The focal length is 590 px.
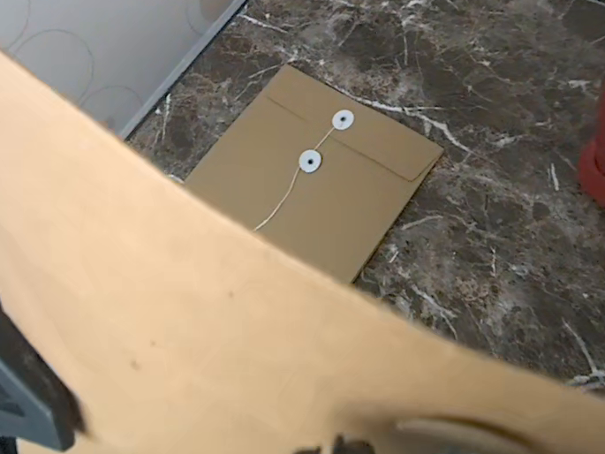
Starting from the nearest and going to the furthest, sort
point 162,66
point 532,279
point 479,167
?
1. point 532,279
2. point 479,167
3. point 162,66

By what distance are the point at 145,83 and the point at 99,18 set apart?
118 mm

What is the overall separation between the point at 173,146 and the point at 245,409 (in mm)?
655

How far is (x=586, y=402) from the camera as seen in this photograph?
0.230ft

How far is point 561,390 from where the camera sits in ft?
0.233

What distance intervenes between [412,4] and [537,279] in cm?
34.6

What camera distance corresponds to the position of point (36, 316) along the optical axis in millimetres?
161

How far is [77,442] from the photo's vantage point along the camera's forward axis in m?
0.192

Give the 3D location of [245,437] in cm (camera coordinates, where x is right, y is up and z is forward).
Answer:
(-1.1, -3.9, 12.8)

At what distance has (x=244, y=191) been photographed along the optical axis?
67.0cm

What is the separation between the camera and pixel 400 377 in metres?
0.086

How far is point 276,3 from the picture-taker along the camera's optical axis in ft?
2.552

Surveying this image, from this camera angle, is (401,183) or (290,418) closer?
(290,418)

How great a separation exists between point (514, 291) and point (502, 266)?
2.3 centimetres

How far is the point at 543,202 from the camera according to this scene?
1.768 feet

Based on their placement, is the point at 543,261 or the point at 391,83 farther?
the point at 391,83

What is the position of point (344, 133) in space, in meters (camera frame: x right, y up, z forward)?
(0.048, 0.099, 0.647)

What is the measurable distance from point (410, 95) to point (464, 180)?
0.117m

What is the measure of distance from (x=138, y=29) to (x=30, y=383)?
700 millimetres

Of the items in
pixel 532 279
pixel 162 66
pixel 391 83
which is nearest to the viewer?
pixel 532 279

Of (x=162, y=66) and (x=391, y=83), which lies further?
(x=162, y=66)

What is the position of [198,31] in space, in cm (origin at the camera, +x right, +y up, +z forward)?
(-15.3, 27.3, 85.7)

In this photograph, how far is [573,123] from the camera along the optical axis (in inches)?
21.85
